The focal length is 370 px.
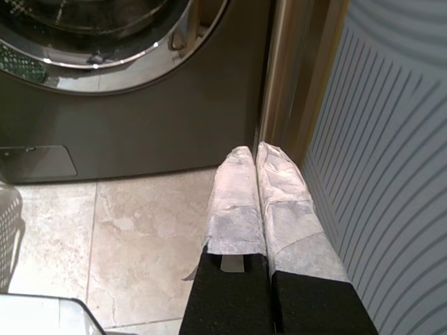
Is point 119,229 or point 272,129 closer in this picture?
point 272,129

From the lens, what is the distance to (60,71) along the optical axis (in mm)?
699

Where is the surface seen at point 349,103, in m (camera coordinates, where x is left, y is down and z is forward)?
(-0.115, -0.059, 0.335)

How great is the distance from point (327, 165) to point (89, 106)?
1.868 ft

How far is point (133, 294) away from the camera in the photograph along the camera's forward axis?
780mm

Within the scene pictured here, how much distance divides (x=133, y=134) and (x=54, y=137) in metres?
0.178

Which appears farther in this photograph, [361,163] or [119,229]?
[119,229]

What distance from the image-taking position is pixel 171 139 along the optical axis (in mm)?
892

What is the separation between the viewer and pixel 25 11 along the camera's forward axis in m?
0.624

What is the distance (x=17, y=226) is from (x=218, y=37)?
0.652m

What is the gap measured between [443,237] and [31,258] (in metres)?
0.849

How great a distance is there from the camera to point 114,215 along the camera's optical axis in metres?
0.910

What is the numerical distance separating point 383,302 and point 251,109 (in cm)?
63.1

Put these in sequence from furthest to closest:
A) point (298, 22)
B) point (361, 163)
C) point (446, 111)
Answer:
point (361, 163) > point (298, 22) > point (446, 111)

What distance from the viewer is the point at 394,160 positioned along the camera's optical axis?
10.65 inches

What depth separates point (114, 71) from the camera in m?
0.715

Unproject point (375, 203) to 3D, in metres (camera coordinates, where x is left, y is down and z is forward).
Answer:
(-0.127, 0.030, 0.304)

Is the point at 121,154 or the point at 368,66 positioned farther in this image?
the point at 121,154

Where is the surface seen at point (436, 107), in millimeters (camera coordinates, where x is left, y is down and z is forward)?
(-127, -36, 217)

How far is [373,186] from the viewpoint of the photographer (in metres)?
0.304

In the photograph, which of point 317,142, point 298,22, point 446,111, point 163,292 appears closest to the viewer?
point 446,111

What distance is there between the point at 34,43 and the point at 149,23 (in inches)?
8.33

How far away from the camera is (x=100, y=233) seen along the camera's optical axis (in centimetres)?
87.5
